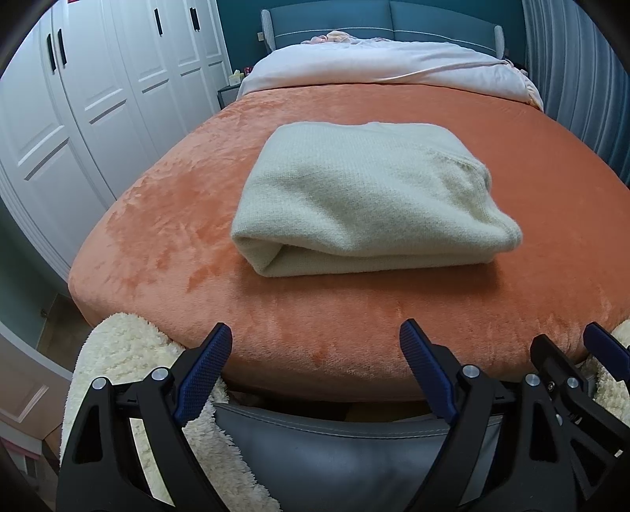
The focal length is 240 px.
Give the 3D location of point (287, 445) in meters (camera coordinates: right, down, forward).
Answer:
(-0.022, 0.143, 0.144)

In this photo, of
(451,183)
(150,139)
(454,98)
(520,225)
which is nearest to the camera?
(451,183)

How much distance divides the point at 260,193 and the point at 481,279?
209 millimetres

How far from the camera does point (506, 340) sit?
14.7cm

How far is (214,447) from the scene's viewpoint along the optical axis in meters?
0.127

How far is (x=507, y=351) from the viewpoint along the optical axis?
0.143 metres

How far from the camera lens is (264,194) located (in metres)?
0.188

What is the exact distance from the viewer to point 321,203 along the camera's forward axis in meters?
0.188

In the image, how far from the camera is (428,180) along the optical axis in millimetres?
186

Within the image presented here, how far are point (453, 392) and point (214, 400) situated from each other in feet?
0.637

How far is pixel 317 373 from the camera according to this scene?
6.91 inches

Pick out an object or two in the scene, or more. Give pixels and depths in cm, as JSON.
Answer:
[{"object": "cream knitted garment", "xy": [366, 201], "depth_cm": 17.8}, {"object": "grey padded bench", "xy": [327, 453], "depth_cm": 13.7}, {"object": "orange bed cover", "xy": [165, 221], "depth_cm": 28.7}]

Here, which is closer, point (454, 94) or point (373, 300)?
point (373, 300)

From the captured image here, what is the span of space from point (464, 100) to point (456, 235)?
0.904 meters

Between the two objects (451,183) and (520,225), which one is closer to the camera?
(451,183)

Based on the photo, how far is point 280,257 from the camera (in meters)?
0.209

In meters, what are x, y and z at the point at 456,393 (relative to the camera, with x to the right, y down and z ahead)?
(0.046, 0.045, 0.061)

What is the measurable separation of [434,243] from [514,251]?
0.122 metres
